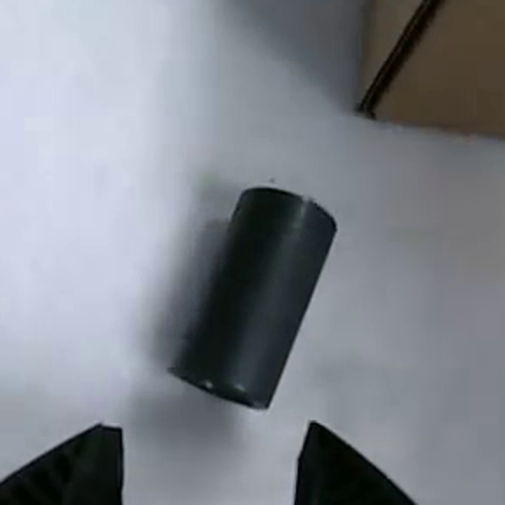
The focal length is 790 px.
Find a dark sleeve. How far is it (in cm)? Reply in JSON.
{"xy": [256, 295], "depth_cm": 14.8}
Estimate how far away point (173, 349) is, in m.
0.157
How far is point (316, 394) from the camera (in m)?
0.154
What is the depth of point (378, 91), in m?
0.161
